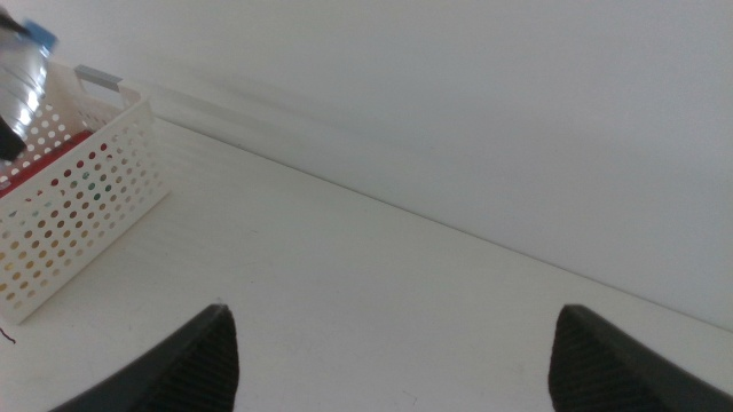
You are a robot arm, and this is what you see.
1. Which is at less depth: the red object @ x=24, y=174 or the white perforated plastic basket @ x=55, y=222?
the white perforated plastic basket
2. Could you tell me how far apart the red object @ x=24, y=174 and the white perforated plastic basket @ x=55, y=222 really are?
They're about 180 mm apart.
